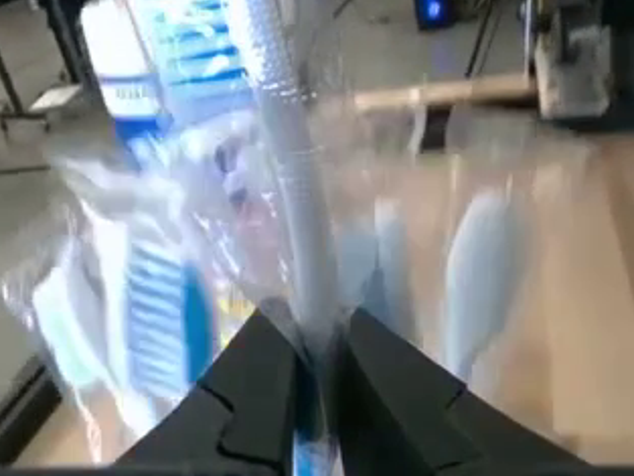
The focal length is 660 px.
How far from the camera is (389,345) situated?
3.53 inches

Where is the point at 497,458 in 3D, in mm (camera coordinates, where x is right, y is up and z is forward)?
(16, -20, 62)

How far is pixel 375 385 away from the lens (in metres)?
0.077

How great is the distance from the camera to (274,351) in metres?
0.086

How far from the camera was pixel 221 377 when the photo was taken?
0.255ft

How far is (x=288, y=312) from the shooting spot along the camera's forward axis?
0.100 m

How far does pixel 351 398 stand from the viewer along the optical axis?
87mm

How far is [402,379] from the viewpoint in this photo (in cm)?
7.9

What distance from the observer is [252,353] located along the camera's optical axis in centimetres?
8.5

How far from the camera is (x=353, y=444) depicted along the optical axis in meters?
0.087
